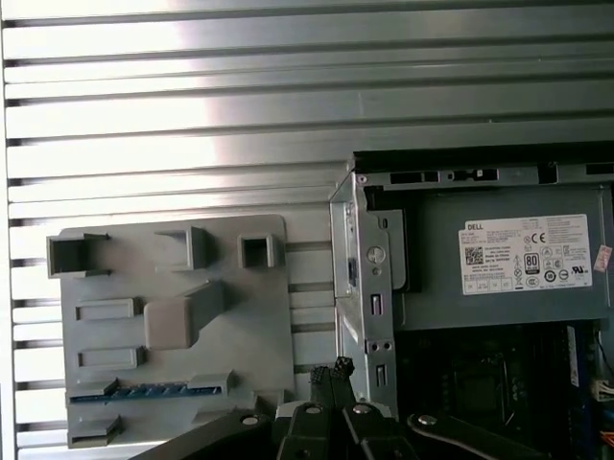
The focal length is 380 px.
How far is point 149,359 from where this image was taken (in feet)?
1.19

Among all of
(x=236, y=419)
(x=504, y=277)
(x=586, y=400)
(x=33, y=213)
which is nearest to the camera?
(x=236, y=419)

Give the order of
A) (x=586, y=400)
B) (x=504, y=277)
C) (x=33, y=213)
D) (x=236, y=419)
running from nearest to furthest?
(x=236, y=419) → (x=504, y=277) → (x=586, y=400) → (x=33, y=213)

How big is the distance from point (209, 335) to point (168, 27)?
12.21 inches

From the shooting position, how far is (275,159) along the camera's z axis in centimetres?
37.7

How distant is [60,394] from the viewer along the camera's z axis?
1.199ft

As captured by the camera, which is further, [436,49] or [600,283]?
[436,49]

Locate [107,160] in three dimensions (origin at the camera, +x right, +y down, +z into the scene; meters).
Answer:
(-0.196, -0.074, 0.375)

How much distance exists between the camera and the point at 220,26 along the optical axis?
0.38 meters

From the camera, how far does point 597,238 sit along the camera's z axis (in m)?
0.22

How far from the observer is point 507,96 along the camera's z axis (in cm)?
38.3

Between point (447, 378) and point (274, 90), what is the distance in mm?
323

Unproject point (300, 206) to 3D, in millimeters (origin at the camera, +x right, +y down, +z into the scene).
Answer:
(-5, -28, 376)

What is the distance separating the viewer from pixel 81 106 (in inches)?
14.81

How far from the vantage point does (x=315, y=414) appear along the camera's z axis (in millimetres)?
106

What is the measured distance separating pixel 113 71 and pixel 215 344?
0.951 ft

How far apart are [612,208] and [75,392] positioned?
0.43 meters

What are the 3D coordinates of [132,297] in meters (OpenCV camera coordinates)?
(-0.165, 0.060, 0.362)

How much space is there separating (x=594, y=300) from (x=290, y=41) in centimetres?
33.8

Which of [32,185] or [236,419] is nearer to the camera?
[236,419]

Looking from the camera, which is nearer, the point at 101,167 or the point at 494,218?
the point at 494,218

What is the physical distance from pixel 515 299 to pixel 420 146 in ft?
0.67

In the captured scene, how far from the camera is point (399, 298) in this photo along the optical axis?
0.22 meters
